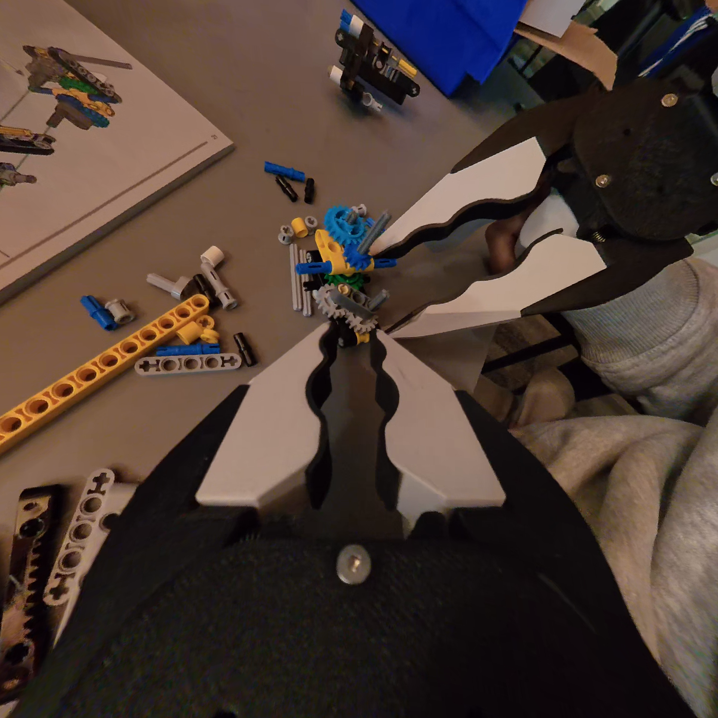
Where along the depth axis is the long yellow beam at 97,369, counting from the camera? Measure in metres. Tell me briefly.
It's 0.111 m away.
Along the camera's depth axis, how much farther is the spot at 425,117 than the grey flat beam at 188,364? Measure in metres. Tell me briefly.
0.137 m.
Please tell me the depth of the grey gear at 328,303 as seen from the camera. Measure in metres. Tell me briefly.
Its depth is about 0.147 m.
Depth reading at the blue box at 447,35? Measure in metres. Tell me briefly.
Around 0.256 m.
From the grey flat beam at 188,364, how far is the long yellow beam at 97,369? Measure in metres. Tell me briefly.
It comes to 0.030 m.
Please tell me the depth of the spot at 33,425 as seen from the camera. Measure in metres. Tell me briefly.
About 0.101 m.
Estimate how far from the lens the spot at 592,140 is. Measure in metres. Tell me briefly.
Estimated at 0.133 m.
Do you think the spot at 401,607 or the spot at 98,466 is closer to the camera? Tell me briefly.
Looks like the spot at 401,607.
